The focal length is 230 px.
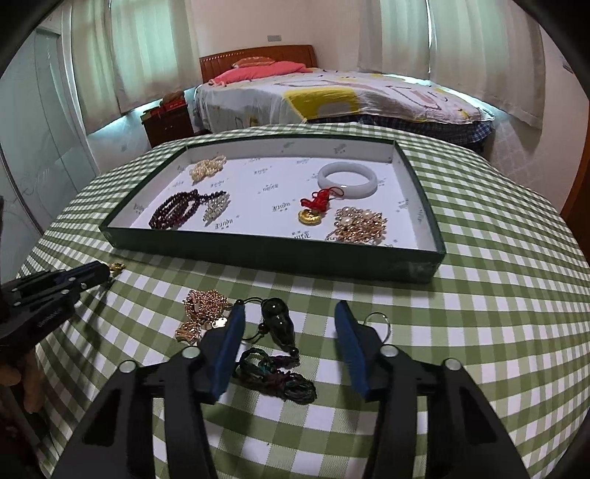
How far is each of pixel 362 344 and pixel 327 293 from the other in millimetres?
73

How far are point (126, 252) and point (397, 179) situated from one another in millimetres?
328

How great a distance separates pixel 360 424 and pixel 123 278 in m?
0.231

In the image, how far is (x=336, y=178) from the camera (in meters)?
0.252

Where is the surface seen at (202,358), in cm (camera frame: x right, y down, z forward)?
(-3.2, 3.9, 7.2)

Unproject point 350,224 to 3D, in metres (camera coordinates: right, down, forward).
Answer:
(0.051, -0.023, 0.180)

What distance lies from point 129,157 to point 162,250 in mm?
2584

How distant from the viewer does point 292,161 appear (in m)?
0.293

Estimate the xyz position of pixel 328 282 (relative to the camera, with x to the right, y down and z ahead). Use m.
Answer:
(0.028, 0.021, 0.158)

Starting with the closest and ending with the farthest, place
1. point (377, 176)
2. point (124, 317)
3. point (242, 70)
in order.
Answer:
point (124, 317)
point (377, 176)
point (242, 70)

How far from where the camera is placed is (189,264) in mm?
184

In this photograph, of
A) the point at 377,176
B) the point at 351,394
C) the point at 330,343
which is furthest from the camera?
the point at 377,176

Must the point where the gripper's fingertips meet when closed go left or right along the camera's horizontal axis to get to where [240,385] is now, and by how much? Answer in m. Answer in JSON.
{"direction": "left", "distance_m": 0.029}

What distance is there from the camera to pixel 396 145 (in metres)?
0.246

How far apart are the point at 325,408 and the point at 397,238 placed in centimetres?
14.5

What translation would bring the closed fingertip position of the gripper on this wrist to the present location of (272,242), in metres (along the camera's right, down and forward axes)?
(-0.011, -0.043, 0.017)

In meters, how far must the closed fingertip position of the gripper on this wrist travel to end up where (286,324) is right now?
0.006

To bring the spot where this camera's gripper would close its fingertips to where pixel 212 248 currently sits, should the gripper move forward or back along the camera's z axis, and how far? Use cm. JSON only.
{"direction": "forward", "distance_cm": 3.7}

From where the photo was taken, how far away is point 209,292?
0.157 m

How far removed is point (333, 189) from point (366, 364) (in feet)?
0.604

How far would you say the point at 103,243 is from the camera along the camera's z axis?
0.226 m

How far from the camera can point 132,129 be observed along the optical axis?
5.573ft

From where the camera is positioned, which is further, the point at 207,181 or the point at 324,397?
the point at 207,181

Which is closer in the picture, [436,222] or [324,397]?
[324,397]

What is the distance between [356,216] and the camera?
0.185 meters

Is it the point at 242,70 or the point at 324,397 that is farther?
the point at 242,70

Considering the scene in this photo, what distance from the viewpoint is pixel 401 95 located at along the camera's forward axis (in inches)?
24.93
